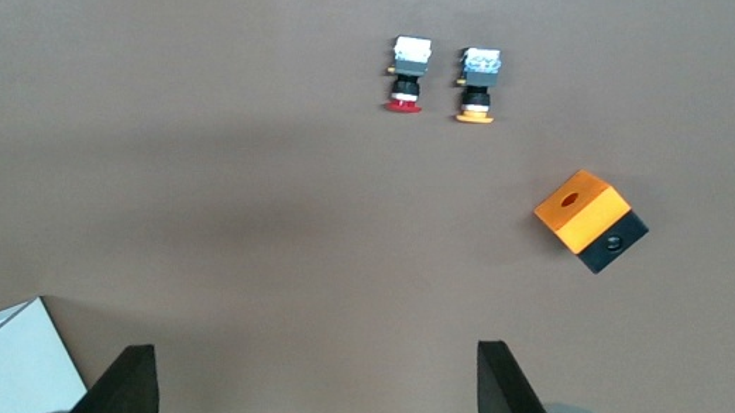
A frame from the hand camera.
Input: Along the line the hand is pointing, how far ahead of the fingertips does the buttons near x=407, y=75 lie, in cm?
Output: 41.5
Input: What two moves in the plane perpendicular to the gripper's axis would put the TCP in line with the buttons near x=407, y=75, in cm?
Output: right by 7.0 and up by 9.4
